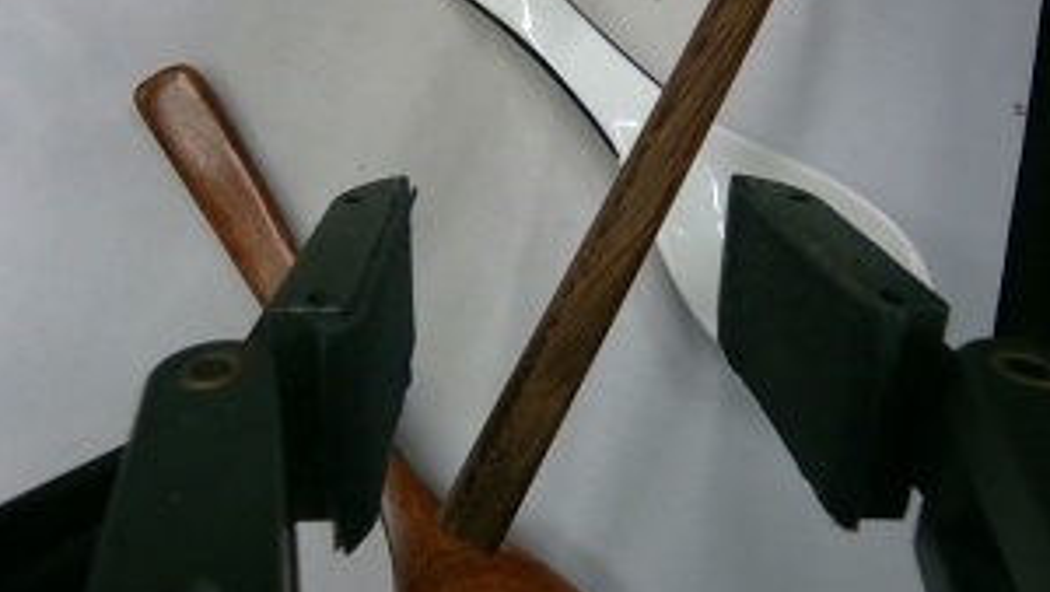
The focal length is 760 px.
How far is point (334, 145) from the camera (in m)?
0.172
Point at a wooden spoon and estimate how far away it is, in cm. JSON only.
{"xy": [257, 246], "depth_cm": 16.1}
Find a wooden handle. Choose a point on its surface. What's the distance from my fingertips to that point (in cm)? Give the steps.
Where the fingertips would meet: pixel (571, 233), depth: about 11.4 cm
Wooden handle: pixel (180, 106), depth: about 16.6 cm
Forward = object depth - fingertip depth = 16.6 - 11.4 = 5.2 cm
Right of the fingertips: about -8.1 cm
Down from the fingertips: about -2.4 cm
Total distance = sqrt(forward^2 + right^2 + down^2) = sqrt(5.2^2 + (-8.1)^2 + (-2.4)^2) = 9.9 cm
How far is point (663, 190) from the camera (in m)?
0.094
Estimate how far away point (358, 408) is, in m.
0.071
